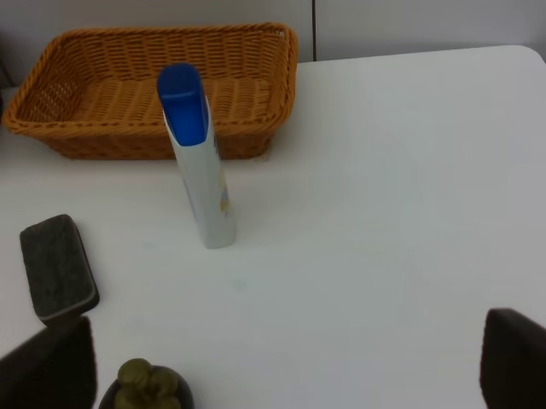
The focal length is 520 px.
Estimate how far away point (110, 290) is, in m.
0.446
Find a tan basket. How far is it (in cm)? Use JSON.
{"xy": [154, 34], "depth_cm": 62.0}
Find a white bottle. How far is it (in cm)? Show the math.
Position in the image: (197, 158)
Endpoints: (176, 161), (218, 151)
Size in pixels = sqrt((218 - 176)^2 + (161 - 151)^2) = 43 px
True size ≈ 3.2 cm
Depth = focal length * true size / size in pixels = 520 * 3.2 / 43 = 38.7 cm
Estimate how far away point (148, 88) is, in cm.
64.3
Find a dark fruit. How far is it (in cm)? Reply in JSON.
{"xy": [146, 384], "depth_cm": 32.3}
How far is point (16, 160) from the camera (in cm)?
56.5
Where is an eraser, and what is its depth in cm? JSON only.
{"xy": [58, 268], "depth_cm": 44.2}
